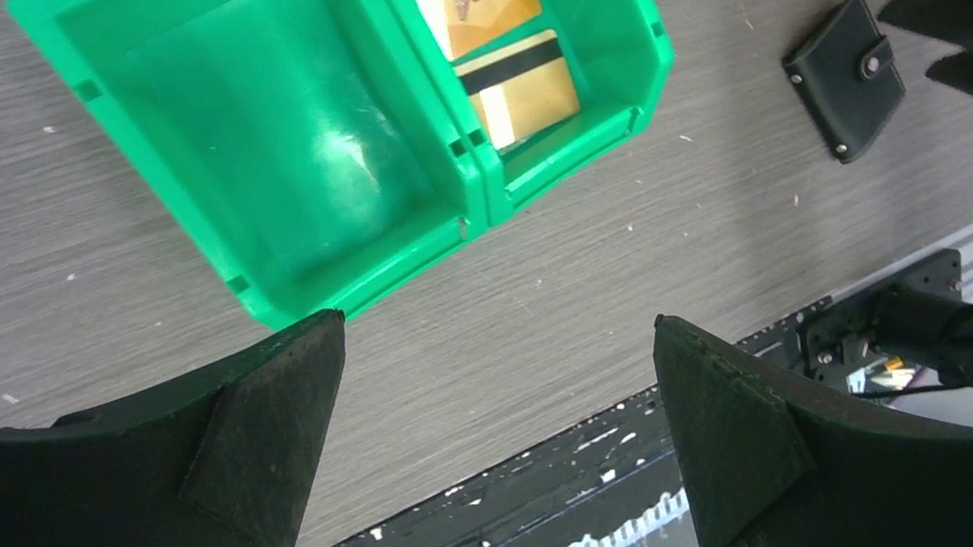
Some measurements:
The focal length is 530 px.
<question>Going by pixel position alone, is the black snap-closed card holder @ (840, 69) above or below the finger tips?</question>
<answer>above</answer>
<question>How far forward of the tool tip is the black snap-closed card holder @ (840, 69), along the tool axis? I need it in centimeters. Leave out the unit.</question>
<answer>28.2</answer>
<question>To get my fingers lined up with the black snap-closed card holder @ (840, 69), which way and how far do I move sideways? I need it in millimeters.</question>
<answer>right by 256</answer>
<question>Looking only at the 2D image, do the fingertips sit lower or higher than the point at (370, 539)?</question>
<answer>higher</answer>
